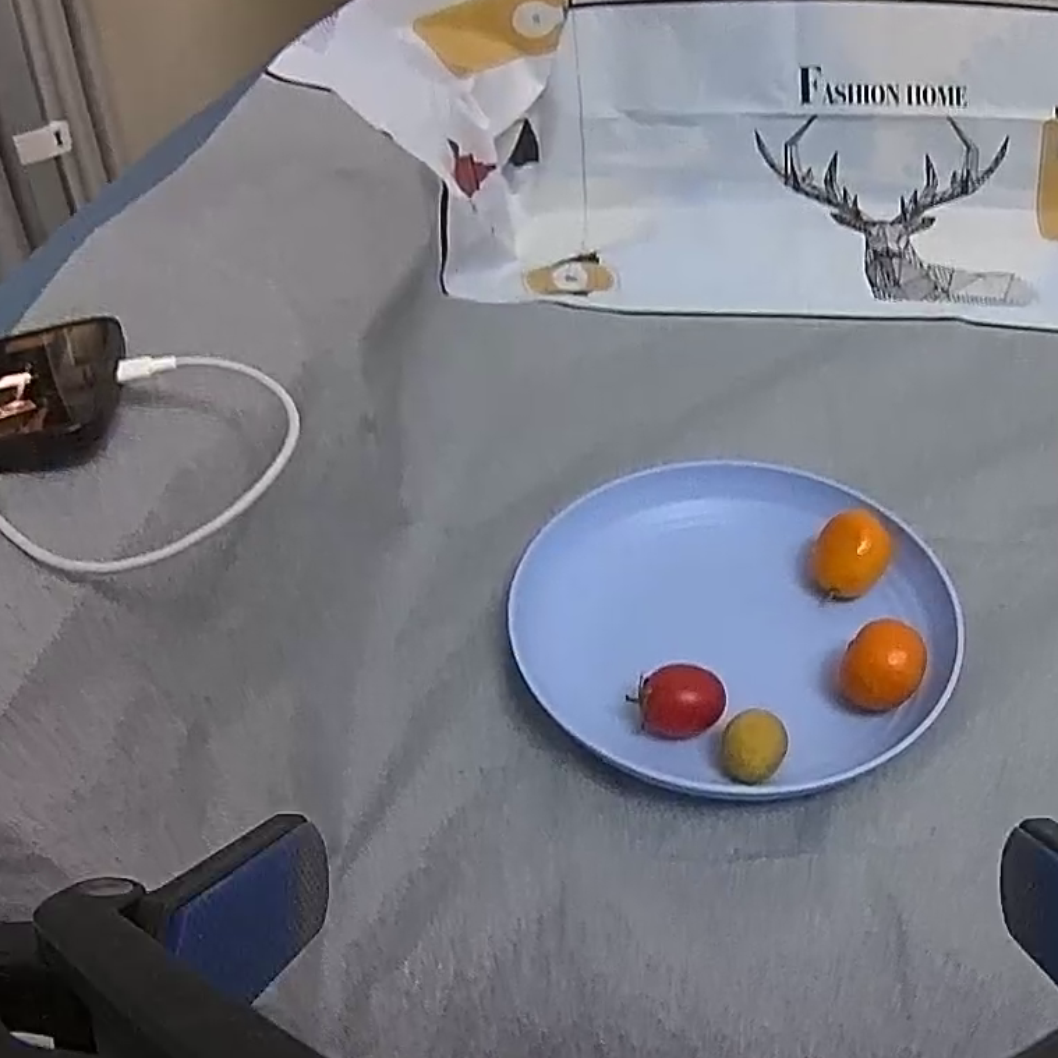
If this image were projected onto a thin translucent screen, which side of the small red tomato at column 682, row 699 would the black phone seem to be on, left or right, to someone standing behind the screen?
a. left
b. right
b
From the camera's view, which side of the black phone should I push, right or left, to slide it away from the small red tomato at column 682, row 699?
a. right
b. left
a
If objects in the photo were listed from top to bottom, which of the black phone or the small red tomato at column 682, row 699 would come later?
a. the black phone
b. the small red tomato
b
